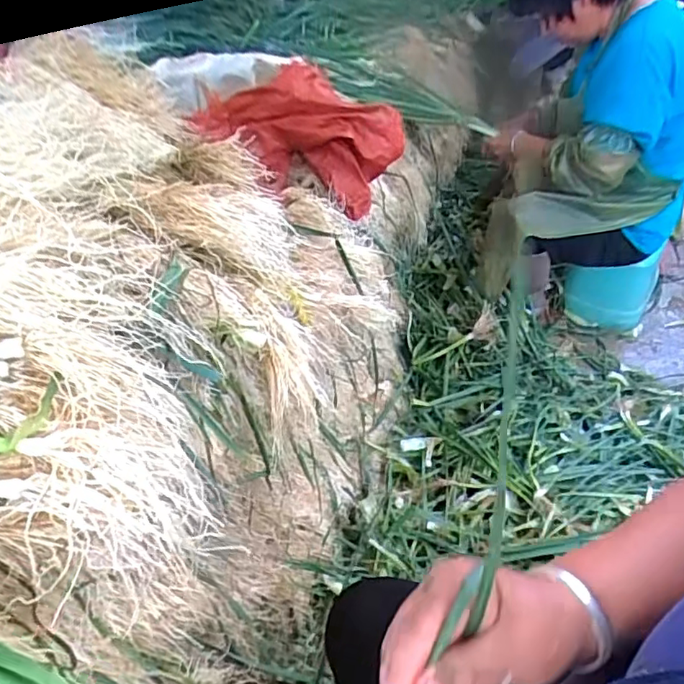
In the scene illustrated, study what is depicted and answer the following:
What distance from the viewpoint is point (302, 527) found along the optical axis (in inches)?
37.28

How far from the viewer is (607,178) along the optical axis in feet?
4.49

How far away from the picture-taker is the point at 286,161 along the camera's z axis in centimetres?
95.4

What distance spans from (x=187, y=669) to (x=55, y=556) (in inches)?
12.69

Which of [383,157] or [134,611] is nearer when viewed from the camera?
[134,611]

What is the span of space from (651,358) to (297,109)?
1.25 meters

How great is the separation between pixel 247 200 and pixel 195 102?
443mm

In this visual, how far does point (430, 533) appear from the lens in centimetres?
107.6

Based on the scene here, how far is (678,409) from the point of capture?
54.77 inches

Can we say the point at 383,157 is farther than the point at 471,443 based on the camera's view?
No

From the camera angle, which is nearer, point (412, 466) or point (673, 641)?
point (673, 641)

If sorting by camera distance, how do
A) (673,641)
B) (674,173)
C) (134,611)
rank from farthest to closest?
(674,173) > (134,611) > (673,641)

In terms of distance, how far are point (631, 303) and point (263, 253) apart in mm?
1428

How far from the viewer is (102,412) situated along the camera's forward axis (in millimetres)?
367

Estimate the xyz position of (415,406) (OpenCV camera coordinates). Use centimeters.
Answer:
(17.4, 15.3, 137.3)

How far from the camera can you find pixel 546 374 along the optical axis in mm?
1498

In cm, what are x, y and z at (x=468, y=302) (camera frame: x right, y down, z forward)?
(34.7, -11.0, 158.4)

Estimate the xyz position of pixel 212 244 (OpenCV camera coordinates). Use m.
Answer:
(-0.129, -0.097, 0.574)

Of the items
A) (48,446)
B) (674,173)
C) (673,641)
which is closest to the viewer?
(673,641)

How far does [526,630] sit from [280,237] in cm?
48.4

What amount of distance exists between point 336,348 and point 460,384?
0.75 meters

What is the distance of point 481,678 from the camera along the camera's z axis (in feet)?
0.89

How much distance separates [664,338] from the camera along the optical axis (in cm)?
167.6
